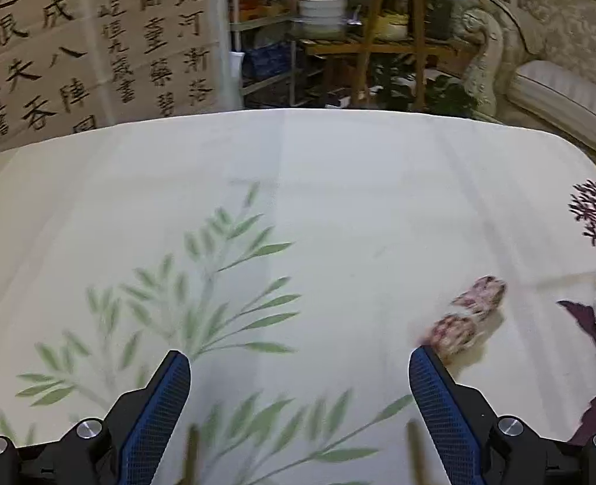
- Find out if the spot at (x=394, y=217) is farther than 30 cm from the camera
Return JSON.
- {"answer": false}
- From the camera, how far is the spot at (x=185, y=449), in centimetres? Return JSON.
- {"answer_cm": 10.9}
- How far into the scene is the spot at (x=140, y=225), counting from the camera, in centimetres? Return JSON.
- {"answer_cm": 19.4}
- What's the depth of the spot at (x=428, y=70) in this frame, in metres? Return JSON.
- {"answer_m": 2.275}
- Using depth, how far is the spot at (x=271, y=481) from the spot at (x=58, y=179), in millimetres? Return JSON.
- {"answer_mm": 260}
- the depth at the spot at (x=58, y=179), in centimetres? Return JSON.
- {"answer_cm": 23.5}
